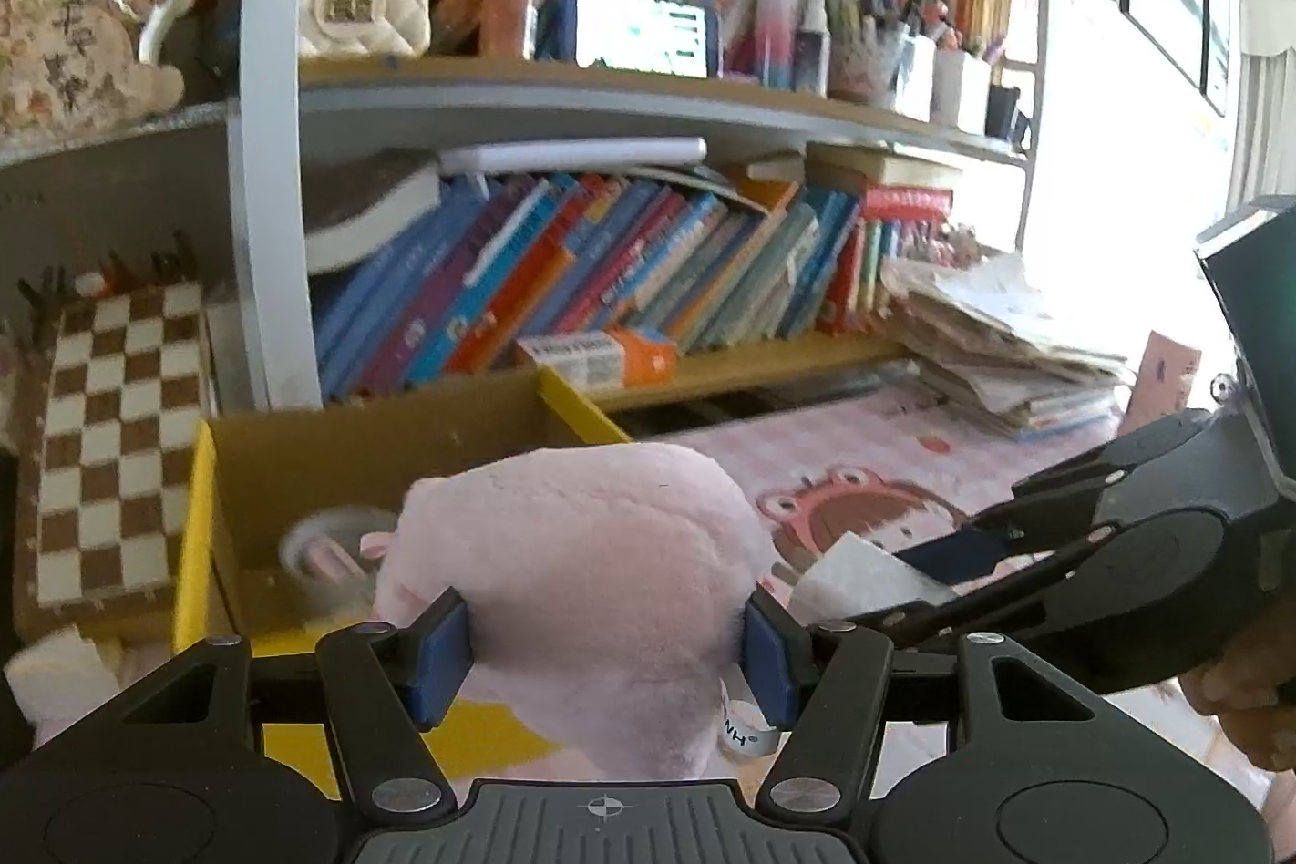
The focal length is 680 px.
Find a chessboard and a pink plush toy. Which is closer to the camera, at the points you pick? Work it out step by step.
Chessboard: at (117, 400), depth ≈ 38.5 cm
Pink plush toy: at (603, 573), depth ≈ 13.0 cm
Depths: 13.0 < 38.5
Closer: pink plush toy
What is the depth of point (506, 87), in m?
0.56
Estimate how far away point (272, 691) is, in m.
0.09
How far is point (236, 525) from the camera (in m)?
0.40
